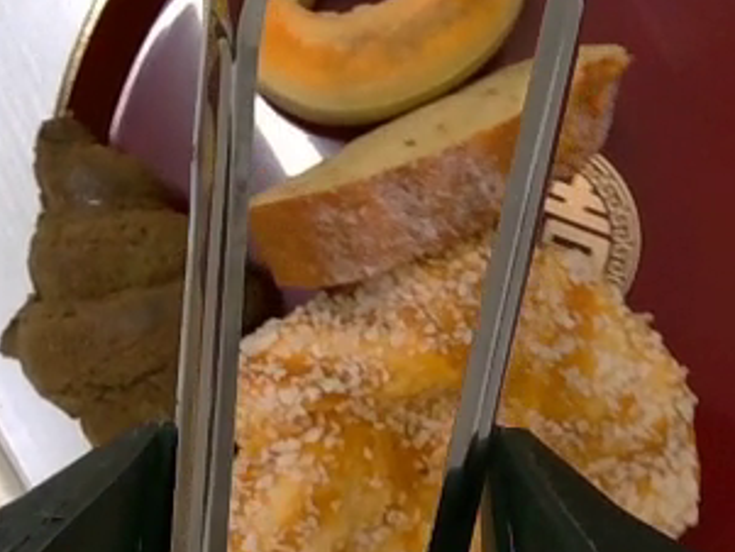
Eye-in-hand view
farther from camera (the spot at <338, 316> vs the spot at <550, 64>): The spot at <338, 316>
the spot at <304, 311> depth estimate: 24.1 centimetres
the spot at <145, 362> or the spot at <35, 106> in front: The spot at <145, 362>
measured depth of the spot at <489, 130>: 21.8 centimetres
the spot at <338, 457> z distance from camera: 23.7 centimetres
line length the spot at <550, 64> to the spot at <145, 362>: 15.1 centimetres
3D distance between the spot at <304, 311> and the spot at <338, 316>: 0.9 centimetres
